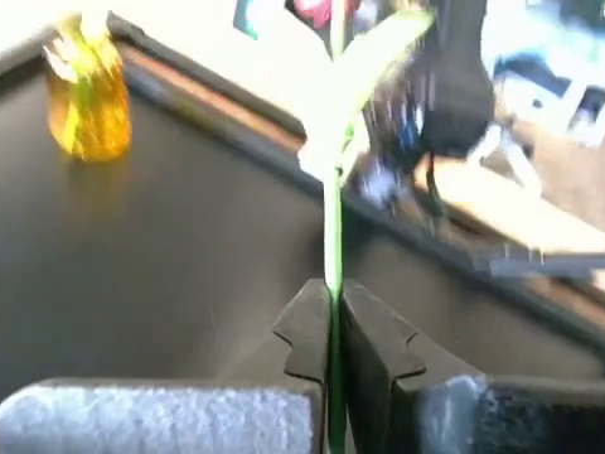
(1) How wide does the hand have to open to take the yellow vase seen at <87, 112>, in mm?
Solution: about 60 mm
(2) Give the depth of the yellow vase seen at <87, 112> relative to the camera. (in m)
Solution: about 0.341 m
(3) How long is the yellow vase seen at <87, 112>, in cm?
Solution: about 11.5 cm
